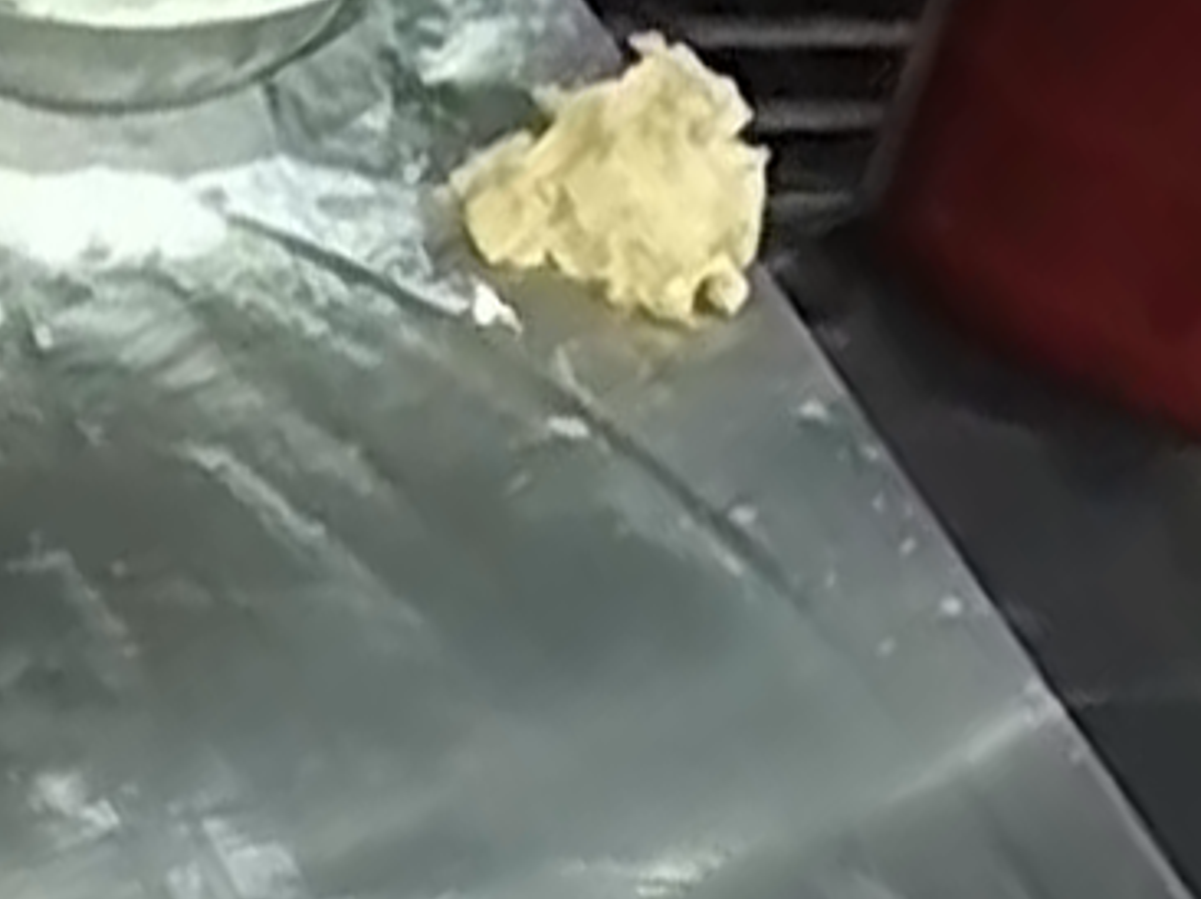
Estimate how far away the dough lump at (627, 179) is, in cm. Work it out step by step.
Endpoints: (449, 179), (767, 179)
Actual size ≈ 12.0 cm
Size in pixels = 767 - 449 = 318 px
Focal length ≈ 2470 px
Depth = focal length · actual size / size in pixels = 2470 · 12.0 / 318 = 93.2 cm
